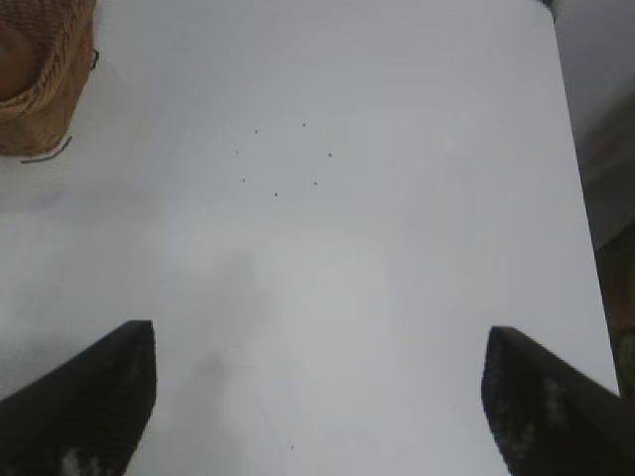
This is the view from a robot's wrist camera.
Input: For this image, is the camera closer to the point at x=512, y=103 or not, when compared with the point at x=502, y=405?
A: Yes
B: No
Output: B
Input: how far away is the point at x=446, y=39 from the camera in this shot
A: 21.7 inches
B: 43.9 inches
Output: A
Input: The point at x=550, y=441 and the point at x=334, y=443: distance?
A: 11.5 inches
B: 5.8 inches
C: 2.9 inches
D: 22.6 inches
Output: A
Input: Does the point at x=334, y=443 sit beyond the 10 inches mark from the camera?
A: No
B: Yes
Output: B
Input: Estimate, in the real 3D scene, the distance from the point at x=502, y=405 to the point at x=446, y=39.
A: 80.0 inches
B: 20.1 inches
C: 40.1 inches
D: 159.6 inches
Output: B
